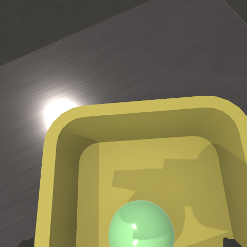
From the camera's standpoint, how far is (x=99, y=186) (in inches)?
7.33

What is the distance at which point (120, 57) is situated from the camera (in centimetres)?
23.4

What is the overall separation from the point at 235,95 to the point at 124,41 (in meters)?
0.112

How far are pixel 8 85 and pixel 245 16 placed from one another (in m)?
1.402

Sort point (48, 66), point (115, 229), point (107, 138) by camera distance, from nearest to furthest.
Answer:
point (115, 229) < point (107, 138) < point (48, 66)

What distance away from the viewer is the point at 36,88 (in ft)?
0.754

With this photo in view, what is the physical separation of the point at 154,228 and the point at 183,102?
0.074 m

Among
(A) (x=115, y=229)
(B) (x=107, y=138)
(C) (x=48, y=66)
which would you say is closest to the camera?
(A) (x=115, y=229)

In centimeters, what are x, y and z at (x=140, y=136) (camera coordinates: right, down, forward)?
(1.3, 1.0, 18.9)

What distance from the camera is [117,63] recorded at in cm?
23.1

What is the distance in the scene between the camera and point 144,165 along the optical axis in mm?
188

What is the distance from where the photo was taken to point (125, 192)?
18.2 cm

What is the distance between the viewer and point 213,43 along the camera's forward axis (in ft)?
0.749

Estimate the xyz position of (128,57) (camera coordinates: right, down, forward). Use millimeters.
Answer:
(4, -61, 232)

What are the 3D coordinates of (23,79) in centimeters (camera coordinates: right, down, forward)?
(-9.4, -4.1, 23.5)

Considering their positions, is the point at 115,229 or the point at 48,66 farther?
the point at 48,66

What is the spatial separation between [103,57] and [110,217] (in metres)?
0.142

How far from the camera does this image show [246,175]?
0.134 meters

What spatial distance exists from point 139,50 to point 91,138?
0.100m

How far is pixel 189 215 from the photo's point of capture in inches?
6.76

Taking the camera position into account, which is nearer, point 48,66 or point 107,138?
point 107,138

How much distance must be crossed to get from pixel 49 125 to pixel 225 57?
0.540 ft
